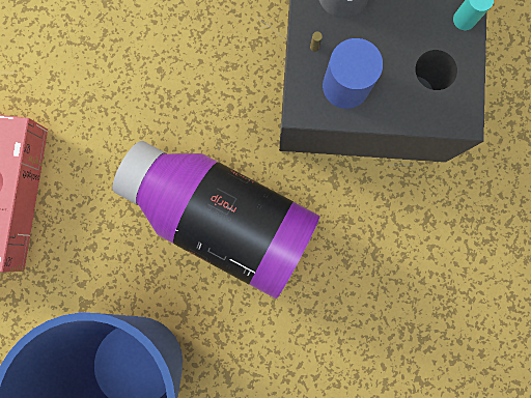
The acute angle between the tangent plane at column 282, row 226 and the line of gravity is 68°.
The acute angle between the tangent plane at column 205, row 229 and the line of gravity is 66°.
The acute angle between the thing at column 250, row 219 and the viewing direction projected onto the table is 61°.
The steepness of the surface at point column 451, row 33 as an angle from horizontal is 0°.
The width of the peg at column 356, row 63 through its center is 0.022 meters.
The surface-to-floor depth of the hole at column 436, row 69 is 0.036 meters.
